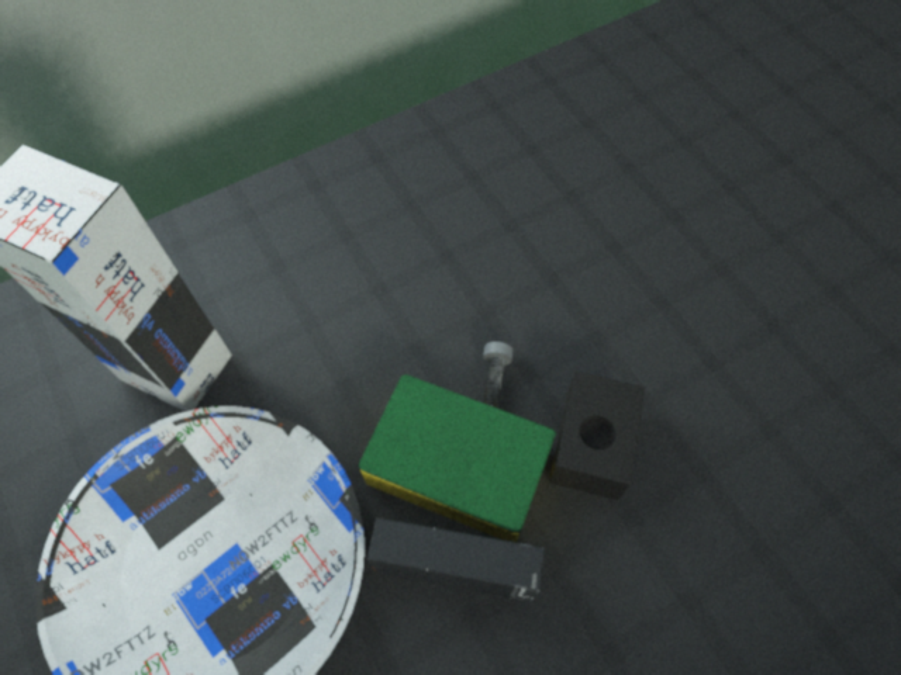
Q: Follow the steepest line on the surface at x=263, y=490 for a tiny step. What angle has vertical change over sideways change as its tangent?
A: 1 deg
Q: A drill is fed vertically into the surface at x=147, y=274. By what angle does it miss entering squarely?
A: 90 deg
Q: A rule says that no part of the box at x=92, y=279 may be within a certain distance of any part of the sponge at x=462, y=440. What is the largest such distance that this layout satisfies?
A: 12.3 cm
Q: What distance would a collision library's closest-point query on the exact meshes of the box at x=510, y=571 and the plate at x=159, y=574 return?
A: 0.4 cm
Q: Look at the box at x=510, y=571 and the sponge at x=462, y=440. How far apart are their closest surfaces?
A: 0.8 cm
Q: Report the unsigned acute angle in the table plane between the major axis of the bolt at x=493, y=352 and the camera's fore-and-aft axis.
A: 10 deg
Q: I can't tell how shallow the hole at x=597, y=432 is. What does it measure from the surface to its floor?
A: 1.1 cm
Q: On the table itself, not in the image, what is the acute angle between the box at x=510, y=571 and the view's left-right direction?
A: 10 deg
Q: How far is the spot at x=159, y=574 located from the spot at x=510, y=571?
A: 20.8 cm
